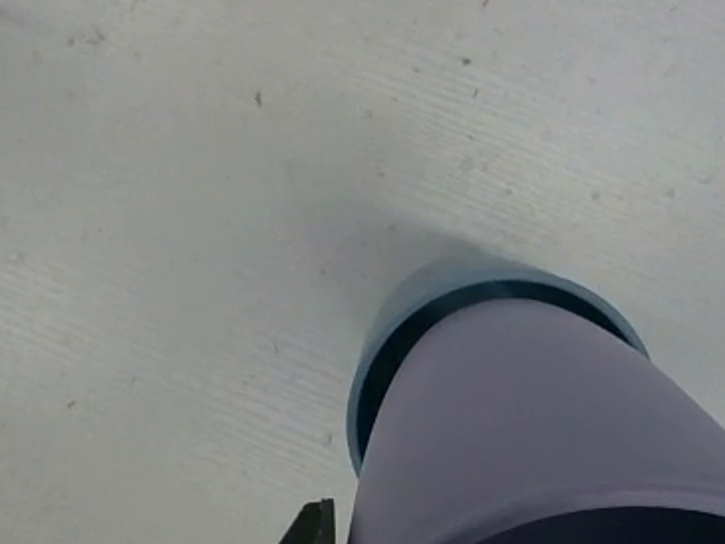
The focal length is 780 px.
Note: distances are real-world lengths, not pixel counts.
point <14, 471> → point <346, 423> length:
5.5 inches
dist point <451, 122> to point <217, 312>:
4.4 inches
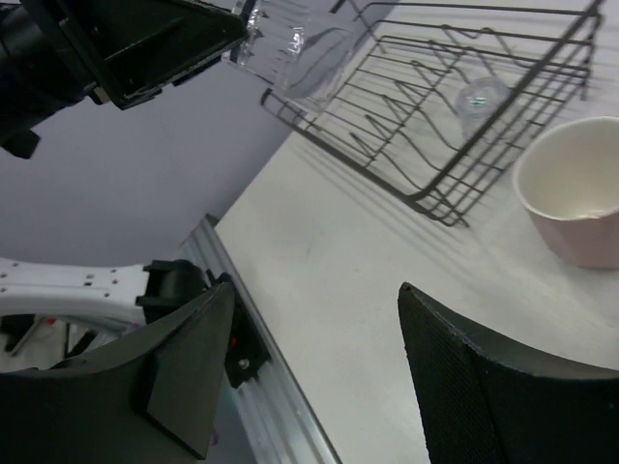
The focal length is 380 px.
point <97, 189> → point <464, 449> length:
28.9 inches
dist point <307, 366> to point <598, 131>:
14.3 inches
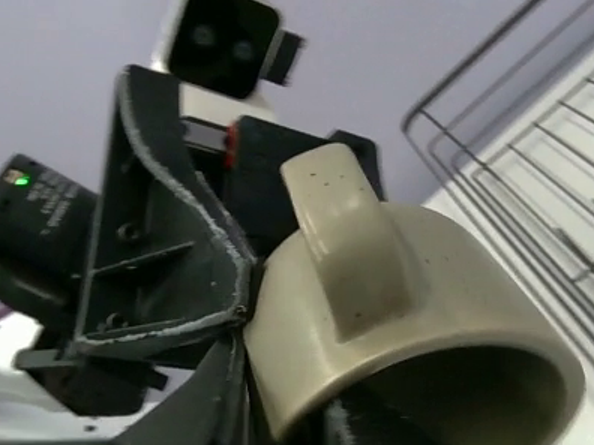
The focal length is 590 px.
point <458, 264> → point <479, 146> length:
22.6 inches
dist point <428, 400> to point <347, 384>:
2.0 inches
